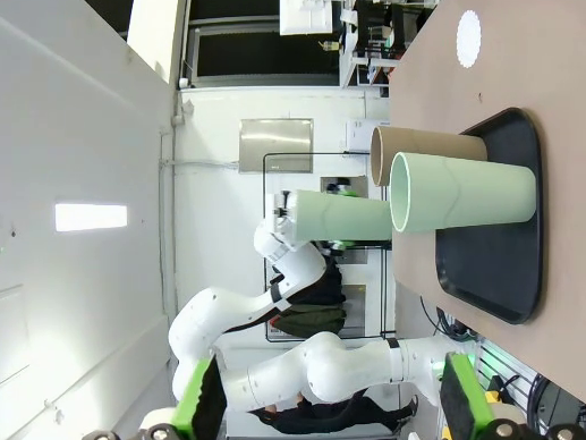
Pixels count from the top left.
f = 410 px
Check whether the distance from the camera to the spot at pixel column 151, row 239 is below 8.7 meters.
Yes.

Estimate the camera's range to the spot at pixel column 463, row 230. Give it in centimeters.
62.6 centimeters.

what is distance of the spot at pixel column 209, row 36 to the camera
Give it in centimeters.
459.9 centimeters.

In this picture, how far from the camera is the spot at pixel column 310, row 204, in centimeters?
66.9 centimeters.

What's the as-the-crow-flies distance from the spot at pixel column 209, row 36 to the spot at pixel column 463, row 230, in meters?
4.742 meters.

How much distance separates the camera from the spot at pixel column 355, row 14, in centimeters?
290.8 centimeters.

